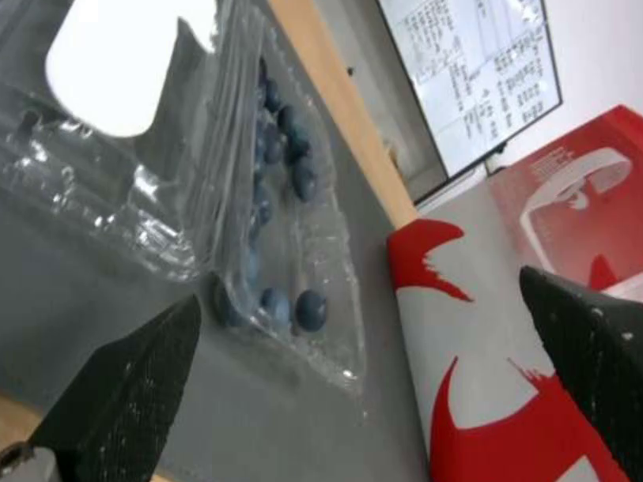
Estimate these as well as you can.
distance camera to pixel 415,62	268.2 cm
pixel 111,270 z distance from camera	13.5 cm
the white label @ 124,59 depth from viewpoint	14.2 cm
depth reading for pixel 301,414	20.8 cm
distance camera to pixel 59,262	12.0 cm
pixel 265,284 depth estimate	21.8 cm
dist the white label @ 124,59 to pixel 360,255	28.9 cm
